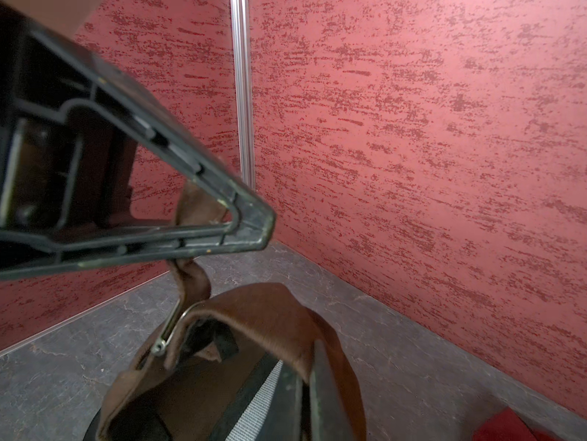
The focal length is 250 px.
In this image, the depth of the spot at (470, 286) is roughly 18.0 inches.
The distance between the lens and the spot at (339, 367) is 3.8 inches.
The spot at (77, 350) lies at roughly 19.6 inches from the camera.
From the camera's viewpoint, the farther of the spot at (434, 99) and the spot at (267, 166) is the spot at (267, 166).
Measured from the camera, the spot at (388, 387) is 17.4 inches away.
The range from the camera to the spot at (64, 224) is 3.1 inches.
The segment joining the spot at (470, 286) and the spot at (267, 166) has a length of 23.5 inches.
